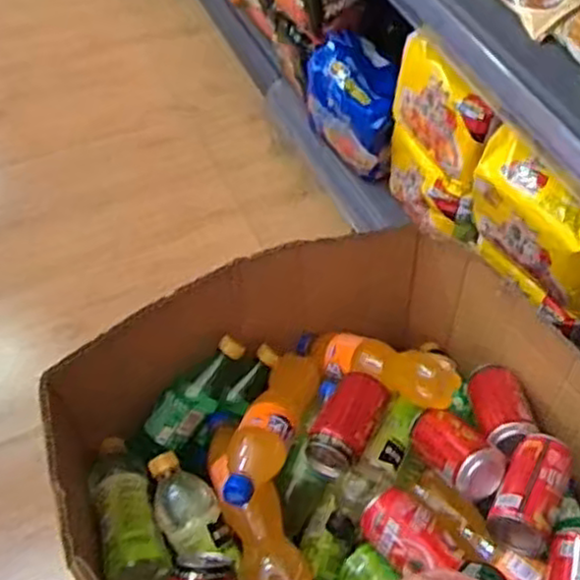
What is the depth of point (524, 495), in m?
0.72
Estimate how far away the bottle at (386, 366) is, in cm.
86.8
